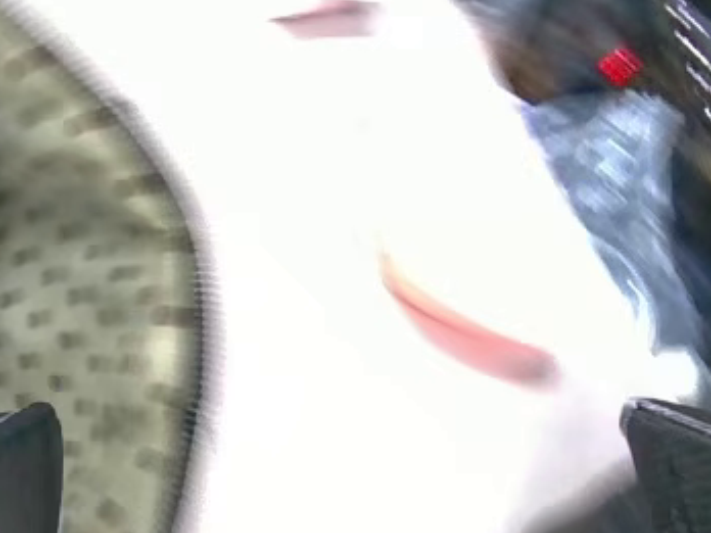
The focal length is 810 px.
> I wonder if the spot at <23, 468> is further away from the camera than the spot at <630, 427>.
No
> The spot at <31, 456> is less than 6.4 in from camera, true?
Yes
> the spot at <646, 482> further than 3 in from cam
Yes
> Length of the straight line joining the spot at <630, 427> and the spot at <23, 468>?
Around 2.8 in
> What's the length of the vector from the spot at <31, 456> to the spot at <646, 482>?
Around 2.8 in
